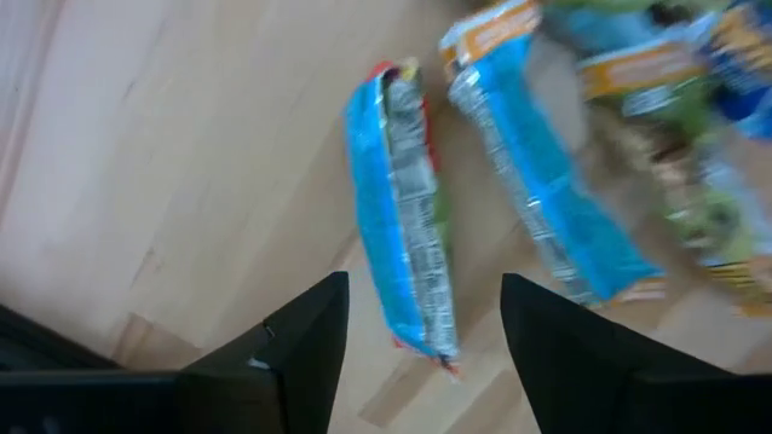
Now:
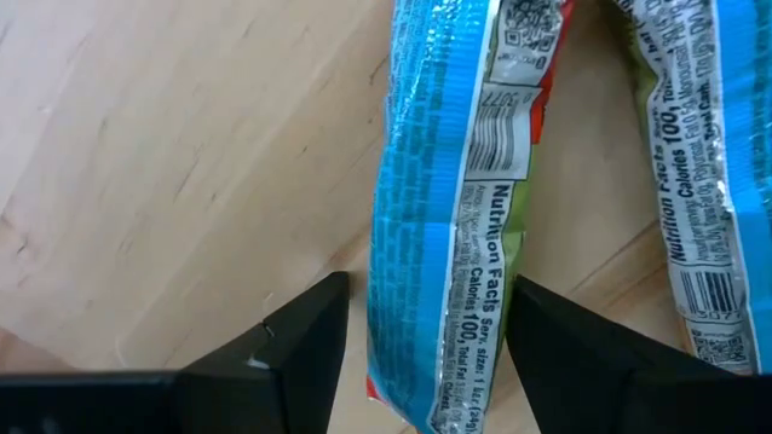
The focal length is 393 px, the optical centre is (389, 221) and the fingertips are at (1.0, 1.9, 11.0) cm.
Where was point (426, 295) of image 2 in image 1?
[399, 266]
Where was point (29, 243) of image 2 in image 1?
[164, 263]
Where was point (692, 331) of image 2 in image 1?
[557, 276]
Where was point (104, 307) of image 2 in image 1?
[203, 302]
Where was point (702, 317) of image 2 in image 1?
[556, 266]
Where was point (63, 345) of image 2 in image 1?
[180, 328]
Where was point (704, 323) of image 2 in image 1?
[559, 270]
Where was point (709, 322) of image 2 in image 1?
[560, 269]
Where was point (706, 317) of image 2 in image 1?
[558, 266]
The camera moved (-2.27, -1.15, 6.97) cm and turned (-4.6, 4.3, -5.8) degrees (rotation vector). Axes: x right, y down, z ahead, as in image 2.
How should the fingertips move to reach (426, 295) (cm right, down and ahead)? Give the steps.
In image 1: (399, 266)
Lens distortion: small
Corrected for the turn = (399, 266) rotated by (4.6, -4.3, 5.8) degrees = (367, 234)
Disparity in y = 234 − 295 = -61 px
Pixels from centre = 234 − 221 = 13 px
Depth = (focal length × move down − pixels from centre × move ahead) / disparity = (393 × (-1.15) − 13 × 6.97) / (-61) = (-451.95 − 90.61) / (-61) = -542.56 / (-61) = 8.9 cm
Right of the camera = (x − centre x) × depth / focal length = (426 − 389) × 8.9 / 393 = 0.8 cm
Down from the camera = (y − centre y) × depth / focal length = (295 − 221) × 8.9 / 393 = 1.7 cm
Offset = (right, down, depth) − fingertips = (0.8, 1.7, 8.9) − (1.0, 1.9, 11.0) = (-0.2, -0.2, -2.1) cm
Is that point where the fingertips would close? yes
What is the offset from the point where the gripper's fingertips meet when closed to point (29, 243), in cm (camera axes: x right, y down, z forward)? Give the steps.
In image 1: (164, 263)
Lens distortion: small
Corrected for the turn = (164, 263) rotated by (4.6, -4.3, 5.8) degrees = (122, 207)
Disparity in x = 122 − 29 = 93 px
Pixels from centre = 122 − 389 = -267 px
Depth = (focal length × move right − pixels from centre × move ahead) / disparity = (393 × (-2.27) − (-267) × 6.97) / 93 = (-892.11 − (-1860.99)) / 93 = 968.88 / 93 = 10.4 cm
Right of the camera = (x − centre x) × depth / focal length = (29 − 389) × 10.4 / 393 = -9.5 cm
Down from the camera = (y − centre y) × depth / focal length = (243 − 221) × 10.4 / 393 = 0.6 cm
Offset = (right, down, depth) − fingertips = (-9.5, 0.6, 10.4) − (1.0, 1.9, 11.0) = (-10.5, -1.3, -0.6) cm
Is that point where the fingertips would close? no
